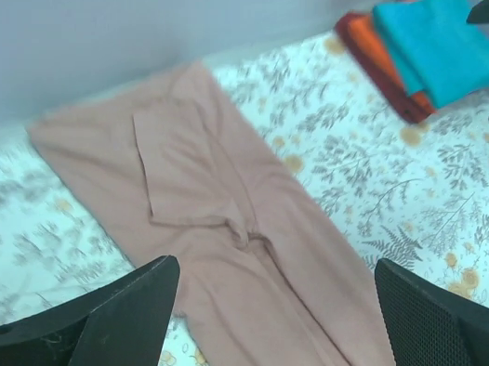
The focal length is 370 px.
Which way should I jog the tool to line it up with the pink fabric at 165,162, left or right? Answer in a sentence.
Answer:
That's left.
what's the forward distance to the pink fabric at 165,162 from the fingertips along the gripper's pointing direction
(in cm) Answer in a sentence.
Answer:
It's 26.0 cm.
